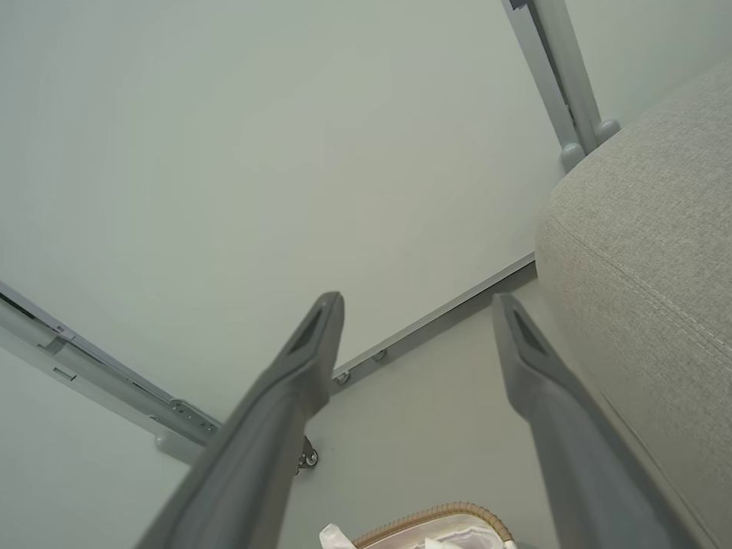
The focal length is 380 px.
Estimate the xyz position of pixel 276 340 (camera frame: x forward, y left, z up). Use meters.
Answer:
(0.804, 0.184, -0.139)

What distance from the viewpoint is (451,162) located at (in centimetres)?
62.6

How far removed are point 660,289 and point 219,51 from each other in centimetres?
60.4

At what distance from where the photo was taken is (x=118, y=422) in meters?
0.715

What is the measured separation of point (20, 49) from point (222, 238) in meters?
0.365

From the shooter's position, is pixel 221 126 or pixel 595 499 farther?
pixel 221 126

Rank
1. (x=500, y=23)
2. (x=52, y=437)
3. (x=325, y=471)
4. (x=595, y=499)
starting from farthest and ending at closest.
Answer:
(x=325, y=471) → (x=52, y=437) → (x=500, y=23) → (x=595, y=499)

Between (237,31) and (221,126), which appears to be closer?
(237,31)

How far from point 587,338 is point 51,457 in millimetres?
774

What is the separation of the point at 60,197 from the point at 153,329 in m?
0.284

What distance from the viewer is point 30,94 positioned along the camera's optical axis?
1.820ft

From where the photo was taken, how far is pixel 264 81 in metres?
0.563

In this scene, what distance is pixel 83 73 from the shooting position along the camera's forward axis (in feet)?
1.787

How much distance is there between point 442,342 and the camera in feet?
2.659

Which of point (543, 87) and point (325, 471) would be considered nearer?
point (543, 87)

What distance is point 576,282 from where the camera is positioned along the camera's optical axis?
1.037ft

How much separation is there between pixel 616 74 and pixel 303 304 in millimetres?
685

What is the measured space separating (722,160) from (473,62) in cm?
41.0

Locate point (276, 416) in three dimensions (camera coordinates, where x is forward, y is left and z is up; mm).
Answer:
(74, 17, -28)

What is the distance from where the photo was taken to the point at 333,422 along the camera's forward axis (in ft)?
2.821

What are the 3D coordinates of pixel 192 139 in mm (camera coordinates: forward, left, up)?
(600, 266, 209)

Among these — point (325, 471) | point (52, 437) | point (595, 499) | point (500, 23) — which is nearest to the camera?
point (595, 499)

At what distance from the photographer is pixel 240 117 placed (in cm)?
58.7
